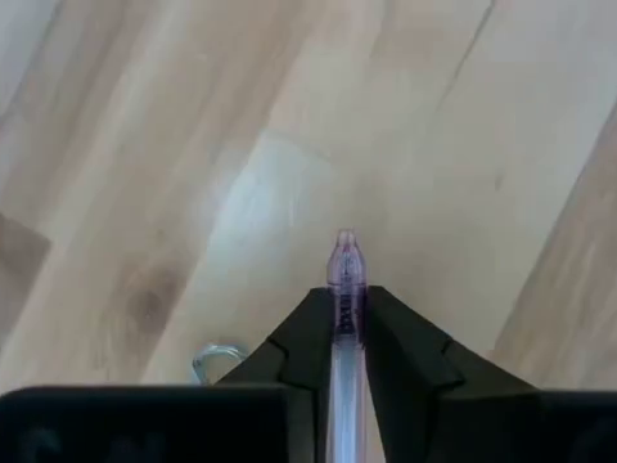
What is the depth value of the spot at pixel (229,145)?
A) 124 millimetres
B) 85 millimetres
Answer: A
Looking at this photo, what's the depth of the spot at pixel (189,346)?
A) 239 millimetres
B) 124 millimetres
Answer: B
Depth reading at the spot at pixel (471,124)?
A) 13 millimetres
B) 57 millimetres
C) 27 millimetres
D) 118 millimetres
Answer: D
